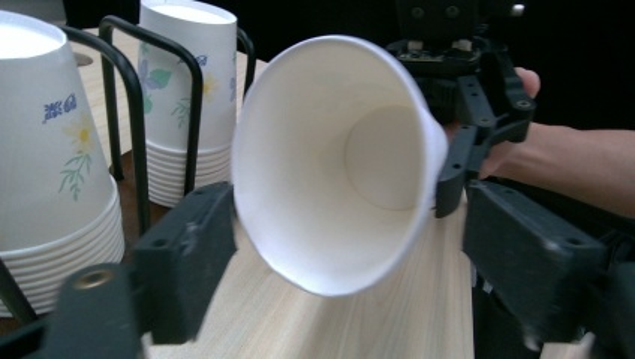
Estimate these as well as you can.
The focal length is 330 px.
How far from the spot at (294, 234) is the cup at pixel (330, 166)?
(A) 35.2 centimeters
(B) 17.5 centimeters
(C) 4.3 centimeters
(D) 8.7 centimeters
C
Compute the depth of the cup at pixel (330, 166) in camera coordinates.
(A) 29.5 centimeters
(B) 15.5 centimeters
B
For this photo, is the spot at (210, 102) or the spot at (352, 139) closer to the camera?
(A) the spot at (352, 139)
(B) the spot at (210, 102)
A
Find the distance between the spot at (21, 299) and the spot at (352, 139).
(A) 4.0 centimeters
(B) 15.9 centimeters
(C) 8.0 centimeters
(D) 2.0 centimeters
B
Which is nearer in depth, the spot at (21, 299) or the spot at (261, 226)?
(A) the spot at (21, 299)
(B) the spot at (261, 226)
B
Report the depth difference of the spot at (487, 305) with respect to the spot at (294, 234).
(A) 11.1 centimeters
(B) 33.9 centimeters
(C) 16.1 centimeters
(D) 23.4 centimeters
C
